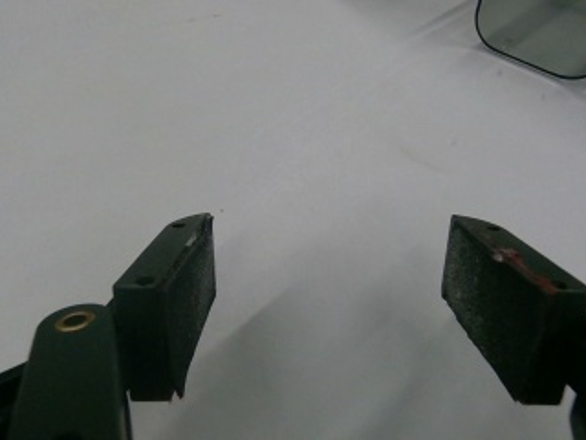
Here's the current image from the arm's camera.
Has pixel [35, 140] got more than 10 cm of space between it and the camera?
Yes.

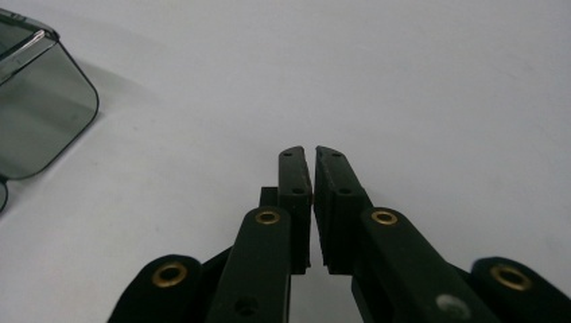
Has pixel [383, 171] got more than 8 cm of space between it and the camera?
Yes.

